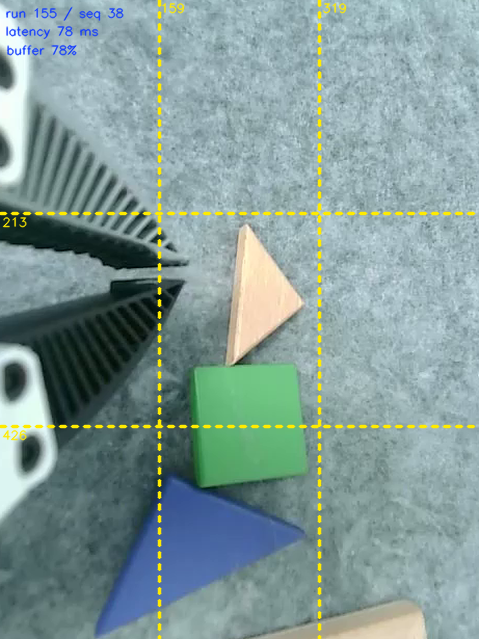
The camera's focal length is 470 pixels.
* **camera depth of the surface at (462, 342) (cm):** 19
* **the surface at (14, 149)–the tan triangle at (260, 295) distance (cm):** 11
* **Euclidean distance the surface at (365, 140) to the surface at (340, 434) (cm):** 12
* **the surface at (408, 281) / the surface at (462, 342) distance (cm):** 3
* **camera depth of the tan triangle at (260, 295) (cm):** 17
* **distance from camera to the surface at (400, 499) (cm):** 18
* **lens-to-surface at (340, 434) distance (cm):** 18
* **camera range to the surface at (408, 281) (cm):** 19
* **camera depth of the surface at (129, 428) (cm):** 16
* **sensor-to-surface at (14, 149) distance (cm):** 7
